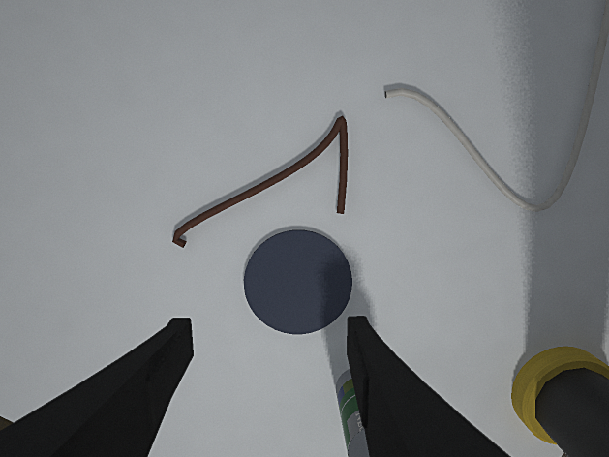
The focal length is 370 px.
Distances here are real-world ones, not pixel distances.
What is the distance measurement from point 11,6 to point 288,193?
24.6cm

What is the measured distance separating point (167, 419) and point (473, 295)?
300 mm

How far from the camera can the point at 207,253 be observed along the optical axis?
31.7 cm

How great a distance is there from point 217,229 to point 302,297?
0.304ft

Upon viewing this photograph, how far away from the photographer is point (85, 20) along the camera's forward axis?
28.0cm

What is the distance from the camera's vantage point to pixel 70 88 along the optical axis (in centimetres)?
28.8

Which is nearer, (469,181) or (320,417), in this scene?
(469,181)

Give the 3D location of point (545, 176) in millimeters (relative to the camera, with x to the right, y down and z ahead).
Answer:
(202, -43, 314)

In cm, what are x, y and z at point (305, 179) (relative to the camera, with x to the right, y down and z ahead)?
(0.1, -4.0, 30.8)

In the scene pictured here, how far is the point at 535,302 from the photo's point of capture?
33.6 centimetres

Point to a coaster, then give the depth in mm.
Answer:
[297,282], 320 mm

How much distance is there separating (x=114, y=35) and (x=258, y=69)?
0.110 meters

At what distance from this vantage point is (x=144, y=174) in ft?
0.993

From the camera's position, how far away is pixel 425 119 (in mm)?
302

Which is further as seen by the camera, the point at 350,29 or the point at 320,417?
the point at 320,417

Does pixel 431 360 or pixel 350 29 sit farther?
pixel 431 360

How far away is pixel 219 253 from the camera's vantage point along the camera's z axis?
1.041 ft

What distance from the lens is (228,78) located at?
0.954 ft
